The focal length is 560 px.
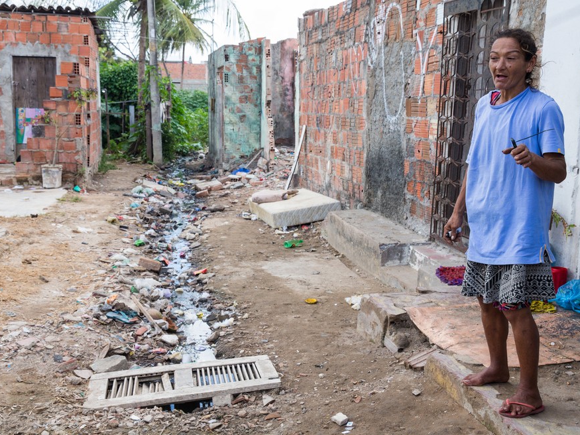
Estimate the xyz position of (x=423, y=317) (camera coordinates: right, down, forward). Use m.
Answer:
(0.84, 0.62, 3.50)

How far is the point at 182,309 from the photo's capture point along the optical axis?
5.34m

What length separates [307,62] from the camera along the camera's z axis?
9.28m

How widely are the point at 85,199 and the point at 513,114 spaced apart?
810 centimetres

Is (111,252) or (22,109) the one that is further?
(22,109)

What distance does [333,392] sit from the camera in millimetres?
3365

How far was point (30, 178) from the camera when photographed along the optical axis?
980 cm

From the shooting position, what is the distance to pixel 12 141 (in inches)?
430

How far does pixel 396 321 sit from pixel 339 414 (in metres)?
0.91

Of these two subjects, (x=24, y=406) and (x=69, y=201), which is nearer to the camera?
(x=24, y=406)

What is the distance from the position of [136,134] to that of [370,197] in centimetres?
974

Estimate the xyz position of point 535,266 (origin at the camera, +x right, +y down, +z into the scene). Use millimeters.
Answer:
(984, 195, 2241)

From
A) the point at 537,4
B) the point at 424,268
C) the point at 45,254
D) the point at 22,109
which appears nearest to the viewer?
the point at 537,4

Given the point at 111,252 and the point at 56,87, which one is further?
the point at 56,87

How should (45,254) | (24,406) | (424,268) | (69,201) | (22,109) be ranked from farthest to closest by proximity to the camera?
1. (22,109)
2. (69,201)
3. (45,254)
4. (424,268)
5. (24,406)

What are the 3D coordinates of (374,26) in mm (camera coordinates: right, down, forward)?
(1011, -2296, 6714)

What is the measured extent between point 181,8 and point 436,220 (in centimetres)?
1761

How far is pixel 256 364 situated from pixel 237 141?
33.8 ft

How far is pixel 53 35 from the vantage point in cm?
1030

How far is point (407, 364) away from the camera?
3.37 metres

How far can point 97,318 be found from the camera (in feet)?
14.7

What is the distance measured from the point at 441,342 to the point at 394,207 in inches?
129

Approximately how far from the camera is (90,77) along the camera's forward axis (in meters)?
10.9
